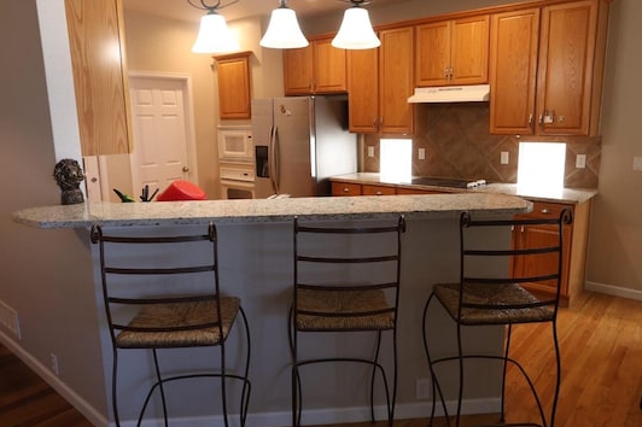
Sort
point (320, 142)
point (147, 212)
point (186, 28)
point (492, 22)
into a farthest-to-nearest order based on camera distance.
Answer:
point (186, 28) > point (320, 142) > point (492, 22) > point (147, 212)

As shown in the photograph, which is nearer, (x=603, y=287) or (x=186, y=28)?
(x=603, y=287)

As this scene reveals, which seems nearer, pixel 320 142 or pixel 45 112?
pixel 45 112

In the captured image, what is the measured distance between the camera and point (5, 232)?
2859 mm

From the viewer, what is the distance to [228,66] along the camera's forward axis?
214 inches

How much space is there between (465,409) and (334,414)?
66cm

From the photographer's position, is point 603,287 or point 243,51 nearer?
point 603,287

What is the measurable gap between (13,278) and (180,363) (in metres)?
1.46

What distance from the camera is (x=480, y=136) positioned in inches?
166

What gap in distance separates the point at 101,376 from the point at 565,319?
311cm

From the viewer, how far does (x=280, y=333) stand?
218cm

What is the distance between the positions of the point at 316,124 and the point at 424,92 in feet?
3.53

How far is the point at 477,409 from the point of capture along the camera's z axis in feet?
7.64

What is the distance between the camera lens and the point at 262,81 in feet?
17.0

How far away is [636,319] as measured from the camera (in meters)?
3.37

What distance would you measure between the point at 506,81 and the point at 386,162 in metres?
1.57

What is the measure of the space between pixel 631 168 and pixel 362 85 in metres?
2.45

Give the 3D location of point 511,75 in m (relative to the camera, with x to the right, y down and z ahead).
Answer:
(1.57, -1.14, 3.70)

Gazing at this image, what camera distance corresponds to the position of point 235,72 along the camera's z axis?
5379 mm

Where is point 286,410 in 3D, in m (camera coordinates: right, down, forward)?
(-0.17, 0.96, 2.26)

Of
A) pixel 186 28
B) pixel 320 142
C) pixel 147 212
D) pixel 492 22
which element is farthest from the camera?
pixel 186 28

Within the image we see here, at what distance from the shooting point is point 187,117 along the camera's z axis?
18.3ft

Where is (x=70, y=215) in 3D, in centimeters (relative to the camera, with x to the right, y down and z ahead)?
(-106, 1, 193)
